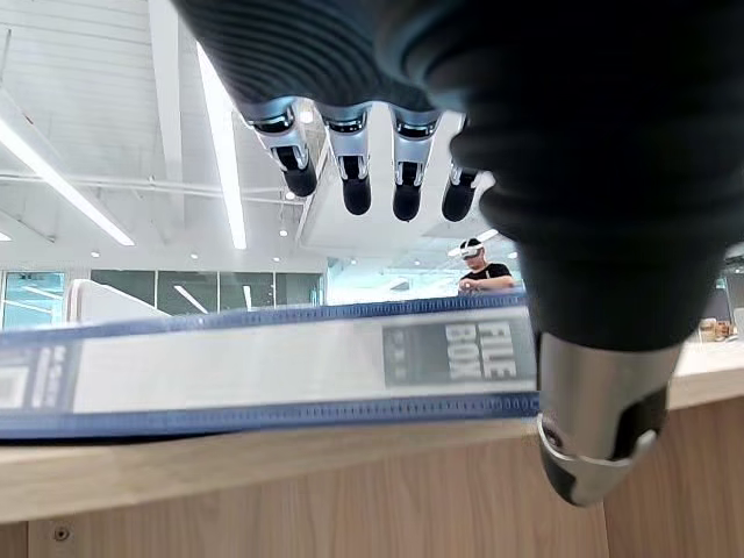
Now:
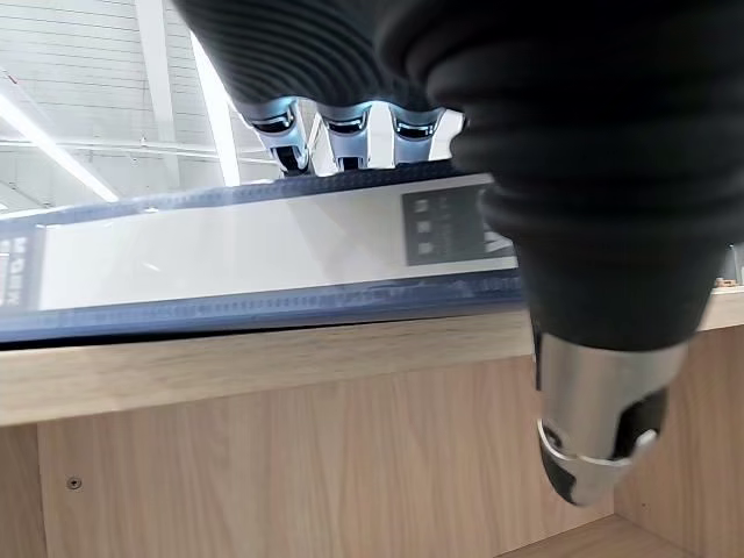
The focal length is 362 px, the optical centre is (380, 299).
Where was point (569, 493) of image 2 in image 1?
on the gripper
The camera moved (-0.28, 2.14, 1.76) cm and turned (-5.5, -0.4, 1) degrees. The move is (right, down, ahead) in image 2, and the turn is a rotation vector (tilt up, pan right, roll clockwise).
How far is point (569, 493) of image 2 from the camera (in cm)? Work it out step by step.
Same point in image 1: it moves with the camera, so can't triangulate
Estimated depth ≈ 8.5 cm
